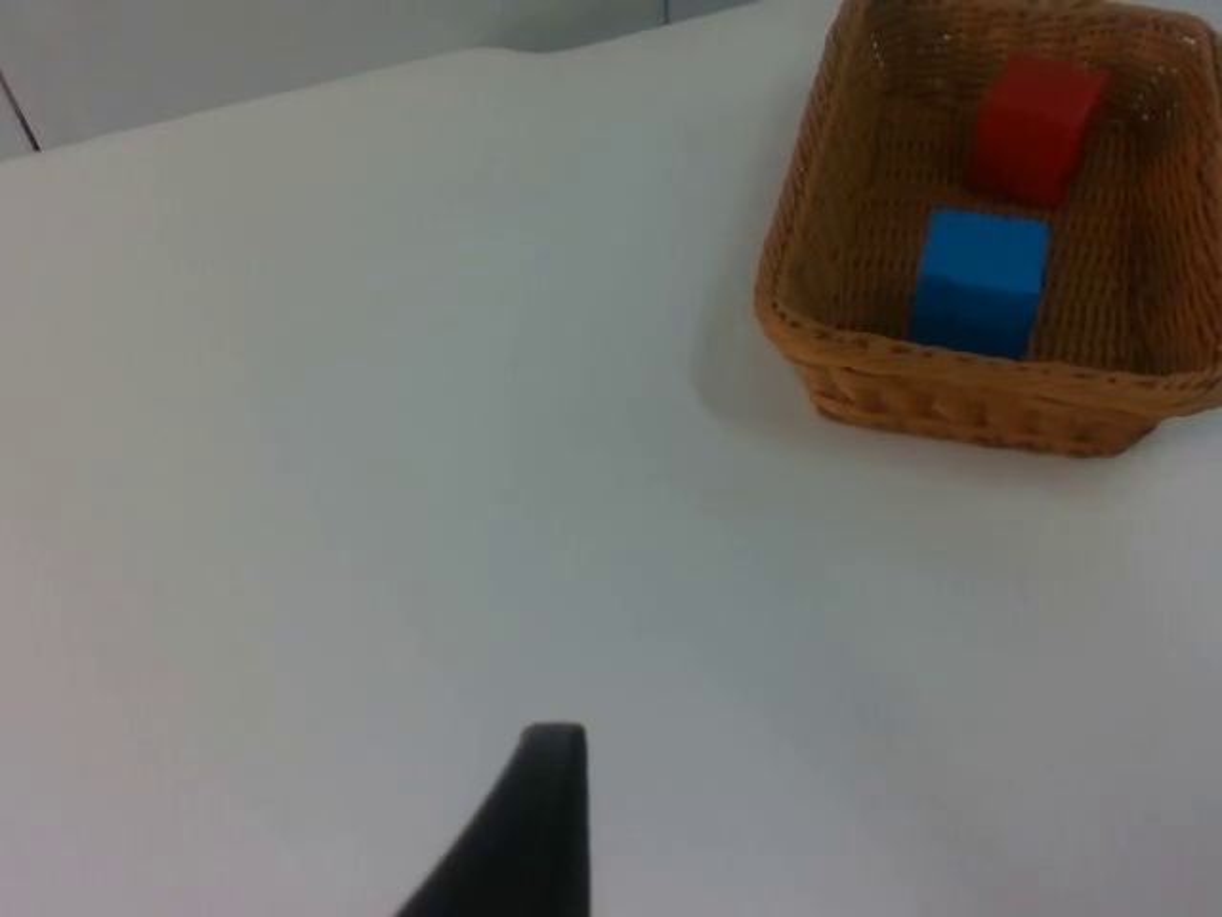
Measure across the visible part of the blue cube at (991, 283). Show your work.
Real size ~ 4.9 cm
Endpoints: (918, 272), (1041, 291)
Apparent size = sqrt((1041 - 918)**2 + (291 - 272)**2) = 124 px
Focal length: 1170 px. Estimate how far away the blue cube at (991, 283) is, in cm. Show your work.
Distance = focal length * real size / apparent size = 1170 * 4.9 / 124 = 46.2 cm
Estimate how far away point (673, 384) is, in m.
0.542
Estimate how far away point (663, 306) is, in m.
0.576
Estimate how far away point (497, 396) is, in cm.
54.1
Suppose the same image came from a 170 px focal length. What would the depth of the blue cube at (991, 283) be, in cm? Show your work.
Distance = focal length * real size / apparent size = 170 * 4.9 / 124 = 6.7 cm
